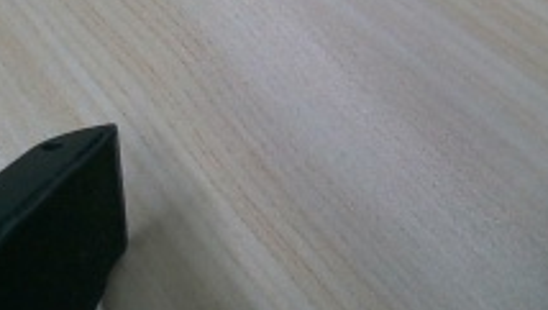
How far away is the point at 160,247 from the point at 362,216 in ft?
0.120

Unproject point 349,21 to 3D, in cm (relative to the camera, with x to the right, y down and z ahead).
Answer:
(1.6, -2.9, 11.7)

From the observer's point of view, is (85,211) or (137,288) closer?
(85,211)

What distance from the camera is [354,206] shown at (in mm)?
102

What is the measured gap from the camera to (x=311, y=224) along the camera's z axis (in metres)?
0.101

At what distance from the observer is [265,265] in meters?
0.099

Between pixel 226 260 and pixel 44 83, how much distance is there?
2.13 inches

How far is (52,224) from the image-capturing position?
0.068m

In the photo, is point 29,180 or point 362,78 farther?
point 362,78

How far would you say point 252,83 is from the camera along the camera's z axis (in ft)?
0.372

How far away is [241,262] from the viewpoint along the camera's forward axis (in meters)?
0.100

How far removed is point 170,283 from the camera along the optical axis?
0.100 m

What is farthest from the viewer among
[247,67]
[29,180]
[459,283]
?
[247,67]

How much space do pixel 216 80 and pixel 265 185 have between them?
25mm

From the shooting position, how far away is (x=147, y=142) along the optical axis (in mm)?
111

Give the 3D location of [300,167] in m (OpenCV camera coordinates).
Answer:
(0.005, 0.002, 0.106)

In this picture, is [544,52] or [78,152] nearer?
[78,152]

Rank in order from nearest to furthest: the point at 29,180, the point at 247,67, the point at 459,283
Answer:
the point at 29,180, the point at 459,283, the point at 247,67

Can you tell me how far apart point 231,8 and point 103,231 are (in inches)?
2.35

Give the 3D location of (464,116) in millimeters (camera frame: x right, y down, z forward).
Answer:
(38, -8, 106)

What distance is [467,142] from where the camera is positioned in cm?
10.4
